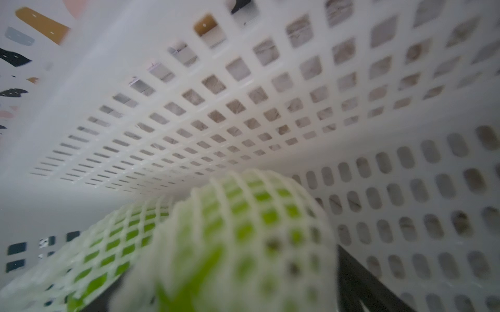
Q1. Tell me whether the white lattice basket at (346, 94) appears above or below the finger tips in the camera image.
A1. above

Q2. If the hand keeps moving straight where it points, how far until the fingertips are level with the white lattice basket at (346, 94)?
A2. approx. 1.1 centimetres

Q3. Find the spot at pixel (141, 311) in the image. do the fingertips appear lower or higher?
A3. higher

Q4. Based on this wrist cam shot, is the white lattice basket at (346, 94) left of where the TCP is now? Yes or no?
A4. no

